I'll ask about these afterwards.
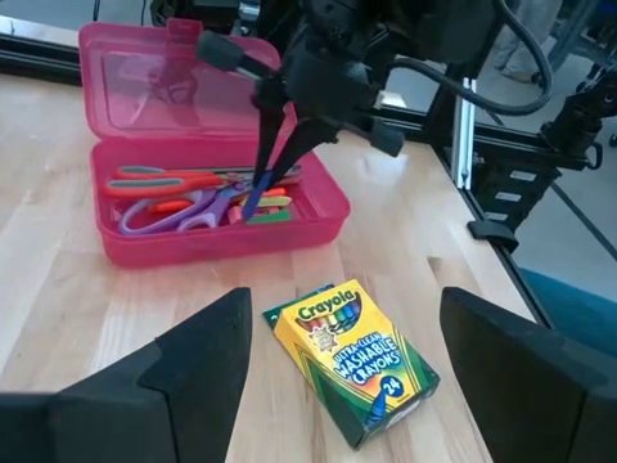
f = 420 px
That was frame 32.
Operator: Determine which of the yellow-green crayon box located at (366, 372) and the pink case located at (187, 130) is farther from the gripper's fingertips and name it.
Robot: the pink case
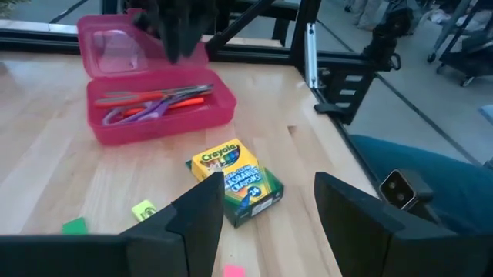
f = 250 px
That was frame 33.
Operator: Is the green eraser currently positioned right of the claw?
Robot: no
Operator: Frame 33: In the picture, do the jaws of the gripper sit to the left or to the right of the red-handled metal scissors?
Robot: right
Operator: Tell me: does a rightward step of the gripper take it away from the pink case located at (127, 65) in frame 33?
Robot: yes
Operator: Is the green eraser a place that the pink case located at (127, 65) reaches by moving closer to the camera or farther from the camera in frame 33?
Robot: closer
